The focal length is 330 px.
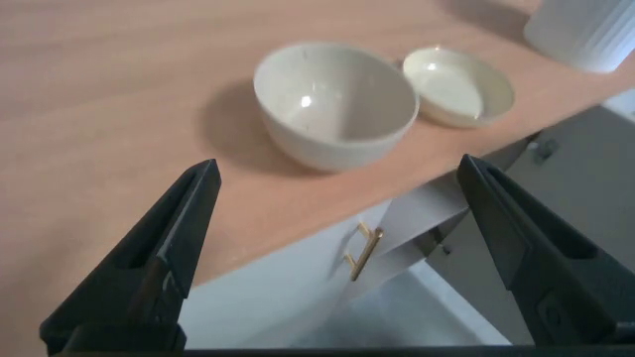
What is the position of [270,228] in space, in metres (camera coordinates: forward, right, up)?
(0.275, -0.040, -0.038)

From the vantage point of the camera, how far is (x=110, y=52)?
1.260ft

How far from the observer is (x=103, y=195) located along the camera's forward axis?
0.883 feet

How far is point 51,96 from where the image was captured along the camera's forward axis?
0.327 m

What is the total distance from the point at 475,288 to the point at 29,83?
3.408 ft

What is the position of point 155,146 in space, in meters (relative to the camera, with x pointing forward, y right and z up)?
(0.307, -0.154, 0.036)

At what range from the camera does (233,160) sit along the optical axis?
0.312m

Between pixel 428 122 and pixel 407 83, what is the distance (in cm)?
10.1

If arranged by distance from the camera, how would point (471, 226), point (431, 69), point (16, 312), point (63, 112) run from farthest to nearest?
1. point (471, 226)
2. point (431, 69)
3. point (63, 112)
4. point (16, 312)

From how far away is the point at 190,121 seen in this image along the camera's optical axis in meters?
0.333

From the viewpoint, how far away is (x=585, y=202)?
61.5 cm

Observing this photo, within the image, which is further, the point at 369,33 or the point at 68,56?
the point at 369,33

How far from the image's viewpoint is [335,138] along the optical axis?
0.342 meters

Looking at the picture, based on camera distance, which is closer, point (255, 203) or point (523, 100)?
point (255, 203)

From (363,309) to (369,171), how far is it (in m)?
0.775

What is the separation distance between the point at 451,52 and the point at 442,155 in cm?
17.9

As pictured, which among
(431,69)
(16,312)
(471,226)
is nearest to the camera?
(16,312)

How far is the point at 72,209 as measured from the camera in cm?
25.8

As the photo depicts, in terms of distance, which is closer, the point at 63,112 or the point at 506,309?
the point at 63,112

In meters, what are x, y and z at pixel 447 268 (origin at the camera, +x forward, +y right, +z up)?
(0.983, 0.398, -0.257)

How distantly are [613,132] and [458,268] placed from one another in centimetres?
53.2

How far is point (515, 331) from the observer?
891mm
